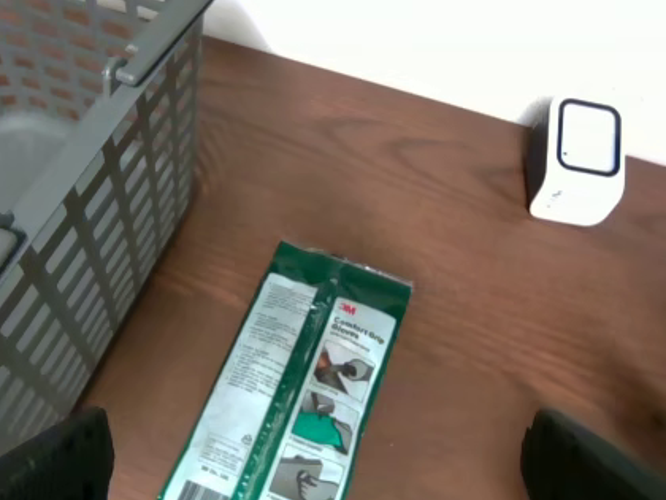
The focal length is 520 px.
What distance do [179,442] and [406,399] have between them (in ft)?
0.66

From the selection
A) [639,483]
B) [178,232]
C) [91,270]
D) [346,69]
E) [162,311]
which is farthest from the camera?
[346,69]

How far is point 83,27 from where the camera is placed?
1.357 ft

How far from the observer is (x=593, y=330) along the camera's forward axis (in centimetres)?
53.3

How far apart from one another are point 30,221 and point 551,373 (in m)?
0.47

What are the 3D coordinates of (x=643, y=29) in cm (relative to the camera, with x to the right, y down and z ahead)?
(32.0, -22.8, 54.2)

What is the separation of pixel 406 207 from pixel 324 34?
0.24 metres

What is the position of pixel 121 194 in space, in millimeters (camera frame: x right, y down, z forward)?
(-127, -33, 303)

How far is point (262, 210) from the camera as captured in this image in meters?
0.54

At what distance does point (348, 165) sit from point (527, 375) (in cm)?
29.0

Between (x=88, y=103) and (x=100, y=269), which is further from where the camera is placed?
(x=88, y=103)

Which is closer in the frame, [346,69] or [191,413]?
[191,413]

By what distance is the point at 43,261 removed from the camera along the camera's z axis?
0.24 metres

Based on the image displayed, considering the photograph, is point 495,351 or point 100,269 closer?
point 100,269

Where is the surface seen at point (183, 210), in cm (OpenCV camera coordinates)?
(-14.1, -3.7, 47.9)

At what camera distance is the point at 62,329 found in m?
0.30

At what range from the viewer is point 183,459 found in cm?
40.3

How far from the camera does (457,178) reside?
0.61 meters

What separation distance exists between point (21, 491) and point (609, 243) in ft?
2.08

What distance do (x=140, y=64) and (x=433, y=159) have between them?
1.419 ft

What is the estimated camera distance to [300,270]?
51.0 cm

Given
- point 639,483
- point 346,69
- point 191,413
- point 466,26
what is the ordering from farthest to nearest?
1. point 346,69
2. point 466,26
3. point 191,413
4. point 639,483

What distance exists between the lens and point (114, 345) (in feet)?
1.48
